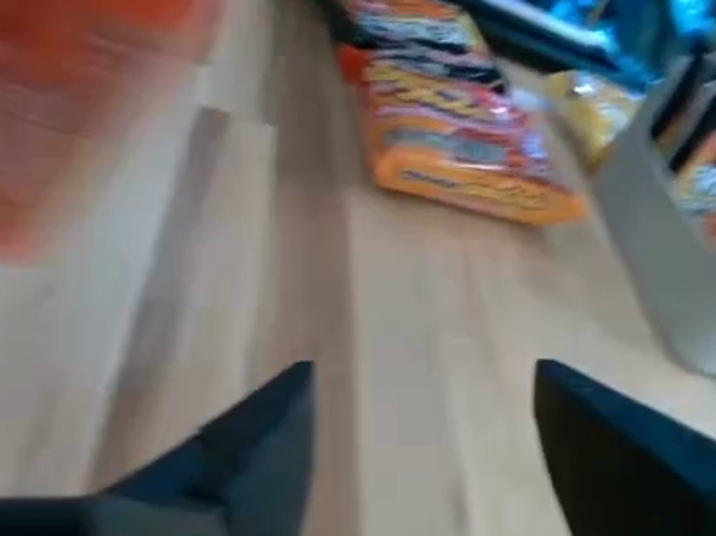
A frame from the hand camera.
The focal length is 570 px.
Prompt: What distance separates the surface at (x=683, y=489) from the camera?
Response: 60 mm

Prompt: Distance between the surface at (x=241, y=93) and the surface at (x=0, y=376) please
Response: 210 mm

Prompt: Tell me the distance from the viewpoint to the surface at (x=652, y=218).
Response: 345 mm

Prompt: The surface at (x=201, y=103): less than 400 mm from camera? Return a boolean.
Response: true

Prompt: Estimate, in the real 3D scene, the distance from the surface at (x=652, y=218) to the surface at (x=405, y=441).
Response: 231 mm

Prompt: Next: the surface at (x=0, y=376) or the surface at (x=241, y=93), which is closer to the camera?
Response: the surface at (x=0, y=376)

Prompt: What's the distance from my viewpoint to the surface at (x=93, y=154)?
Response: 259 mm

